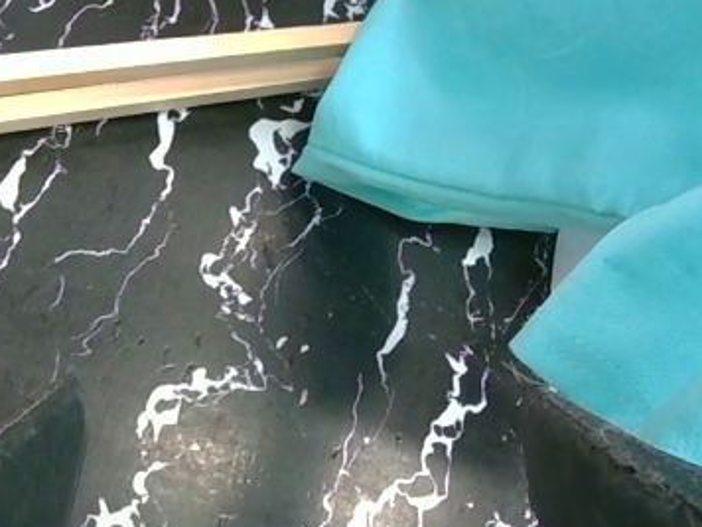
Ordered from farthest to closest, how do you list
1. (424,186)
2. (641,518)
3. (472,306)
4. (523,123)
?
(472,306), (424,186), (523,123), (641,518)

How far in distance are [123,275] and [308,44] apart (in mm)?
140

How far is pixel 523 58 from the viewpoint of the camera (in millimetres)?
271

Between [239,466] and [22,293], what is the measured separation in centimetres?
12.4

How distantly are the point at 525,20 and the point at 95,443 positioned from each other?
23.9 cm

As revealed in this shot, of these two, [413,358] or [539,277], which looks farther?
[539,277]

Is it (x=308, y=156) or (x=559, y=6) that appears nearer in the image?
(x=559, y=6)

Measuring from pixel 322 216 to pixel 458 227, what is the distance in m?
0.078

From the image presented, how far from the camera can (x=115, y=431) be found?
12.98 inches

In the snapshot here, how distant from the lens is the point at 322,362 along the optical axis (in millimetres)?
374

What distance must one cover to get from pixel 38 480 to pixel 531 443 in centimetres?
8.6

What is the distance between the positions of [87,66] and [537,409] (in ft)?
0.871

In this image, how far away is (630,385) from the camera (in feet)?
0.561

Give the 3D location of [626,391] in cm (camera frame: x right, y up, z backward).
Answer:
(6.0, -2.8, -17.1)

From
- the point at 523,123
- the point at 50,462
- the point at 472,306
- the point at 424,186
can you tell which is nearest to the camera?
the point at 50,462

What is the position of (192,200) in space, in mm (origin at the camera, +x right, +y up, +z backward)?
(-78, 31, -378)

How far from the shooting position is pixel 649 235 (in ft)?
0.570

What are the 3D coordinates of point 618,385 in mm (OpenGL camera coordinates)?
(59, -27, -173)

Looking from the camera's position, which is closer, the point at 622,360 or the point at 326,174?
the point at 622,360

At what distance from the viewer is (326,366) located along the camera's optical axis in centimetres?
37.4

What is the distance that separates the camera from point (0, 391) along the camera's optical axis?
0.319m

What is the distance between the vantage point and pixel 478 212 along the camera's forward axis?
302 mm

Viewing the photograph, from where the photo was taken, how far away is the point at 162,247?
36.5 centimetres
